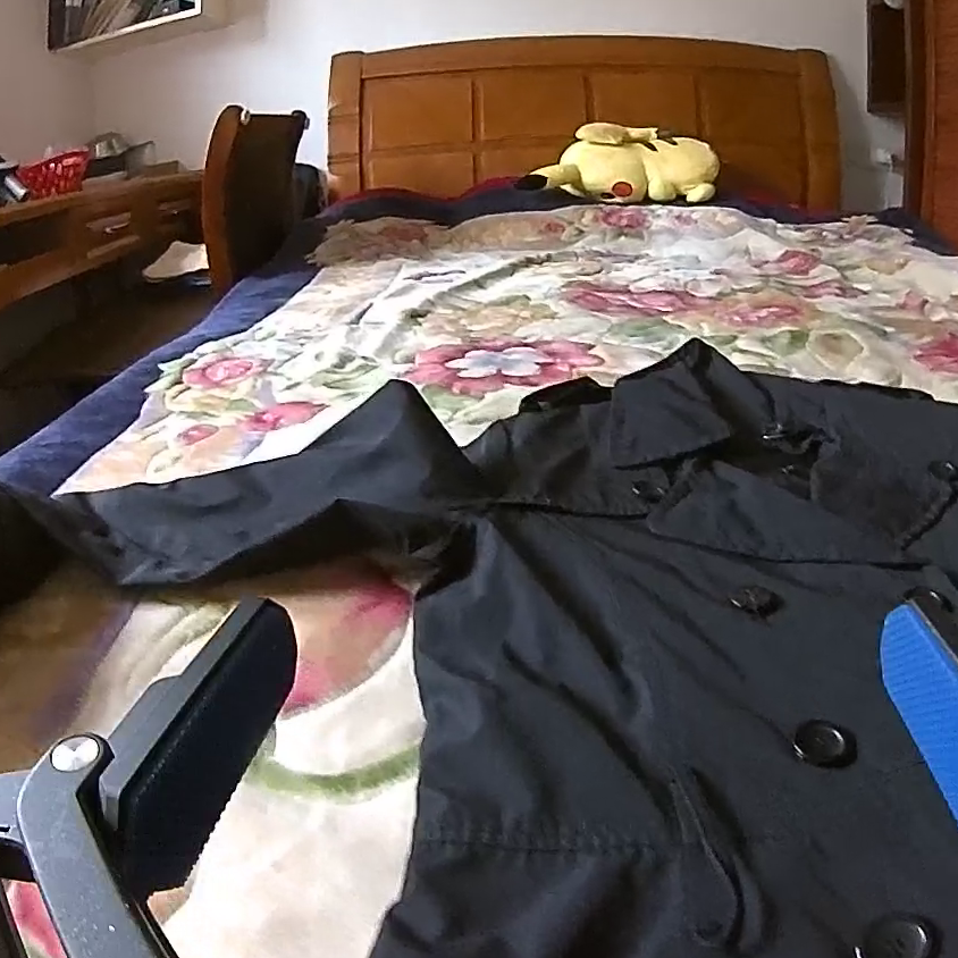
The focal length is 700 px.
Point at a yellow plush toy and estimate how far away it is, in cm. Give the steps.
Position in the image: (618, 162)
Edge pixels: (561, 156), (716, 174)
Apparent size = √((716 − 561)² + (174 − 156)²) = 156 px
Actual size ≈ 38.2 cm
Depth = focal length × actual size / apparent size = 700 × 38.2 / 156 = 171.4 cm
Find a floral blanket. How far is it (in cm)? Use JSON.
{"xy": [486, 311], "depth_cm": 94.7}
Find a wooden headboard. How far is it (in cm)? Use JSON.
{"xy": [442, 117], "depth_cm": 174.9}
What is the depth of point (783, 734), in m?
0.25
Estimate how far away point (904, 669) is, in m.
0.10
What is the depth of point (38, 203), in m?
1.05
